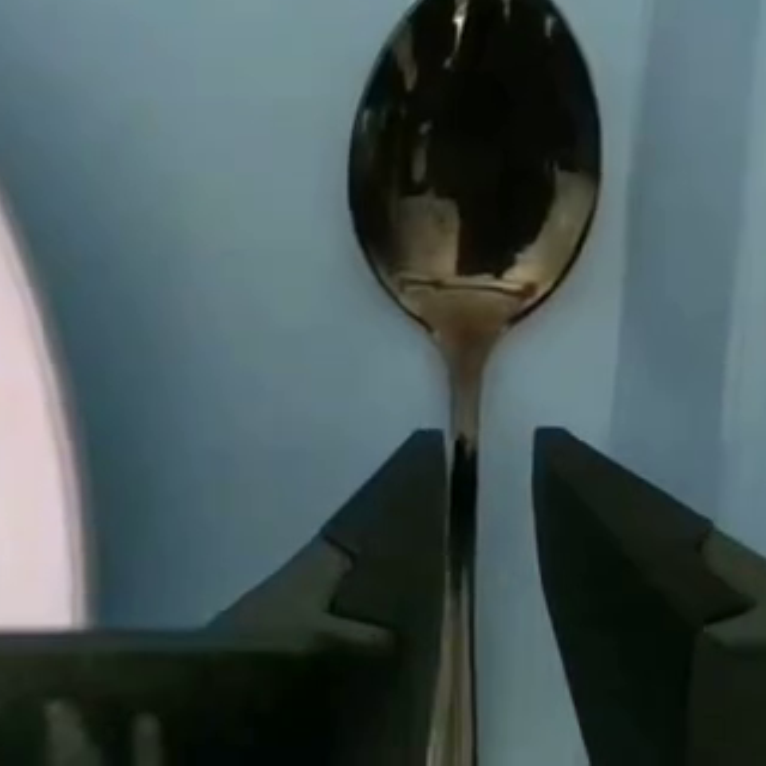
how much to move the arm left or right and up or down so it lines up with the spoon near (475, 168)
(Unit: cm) The sideways and vertical offset from the gripper's axis to the spoon near (475, 168) is 0.3 cm left and 3.8 cm up.
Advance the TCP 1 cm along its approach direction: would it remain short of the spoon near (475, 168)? Yep
